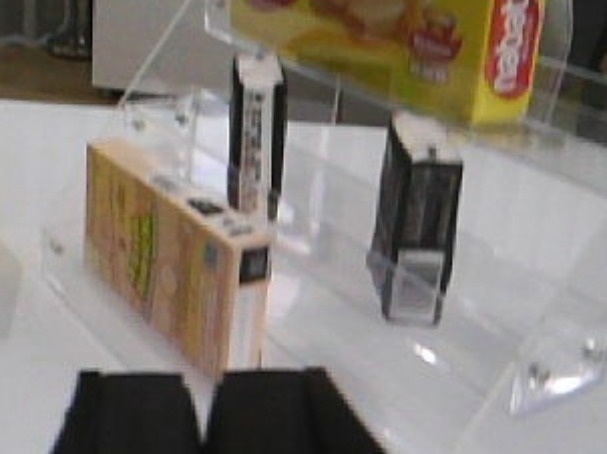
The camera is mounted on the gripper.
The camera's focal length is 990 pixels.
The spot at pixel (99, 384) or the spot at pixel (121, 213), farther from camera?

the spot at pixel (121, 213)

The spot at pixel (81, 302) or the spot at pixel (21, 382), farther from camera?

the spot at pixel (81, 302)

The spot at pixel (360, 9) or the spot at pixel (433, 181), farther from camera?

the spot at pixel (360, 9)

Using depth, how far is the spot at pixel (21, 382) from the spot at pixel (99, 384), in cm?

approximately 40.0 cm

